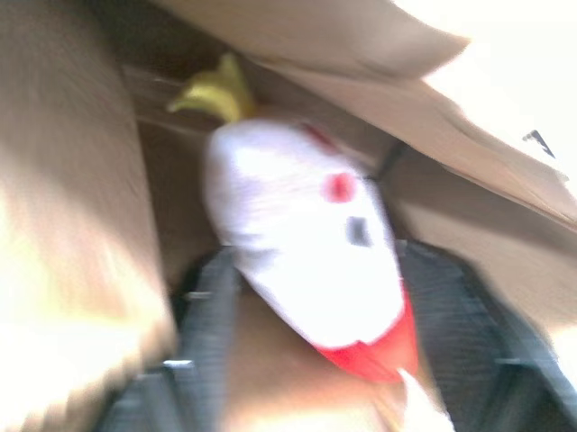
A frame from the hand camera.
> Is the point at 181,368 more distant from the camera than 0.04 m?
yes
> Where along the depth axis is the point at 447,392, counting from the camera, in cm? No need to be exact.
Its depth is about 8 cm.
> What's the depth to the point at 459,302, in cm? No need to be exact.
The depth is 7 cm.
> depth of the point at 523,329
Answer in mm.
Depth: 61 mm.
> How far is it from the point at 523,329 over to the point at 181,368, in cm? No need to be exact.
Best guess: 6 cm.
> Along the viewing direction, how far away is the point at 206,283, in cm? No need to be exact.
7 cm, roughly.
